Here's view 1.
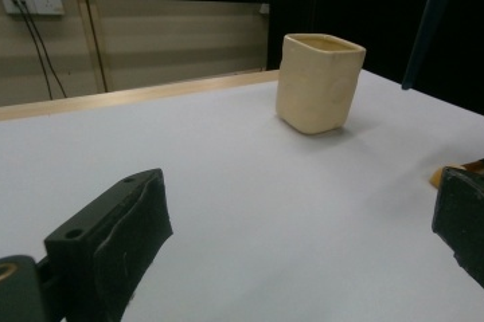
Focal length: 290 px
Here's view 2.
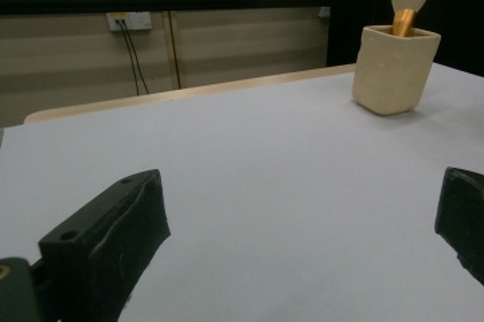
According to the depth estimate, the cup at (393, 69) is 0.38 m from the camera.
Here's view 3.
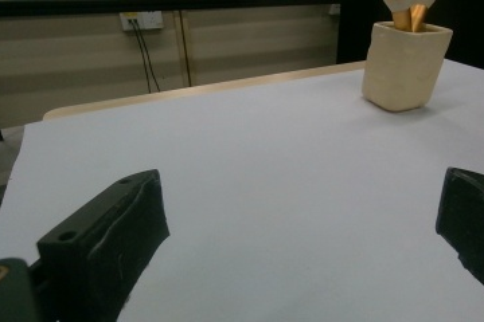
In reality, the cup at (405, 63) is 0.10 m wide.
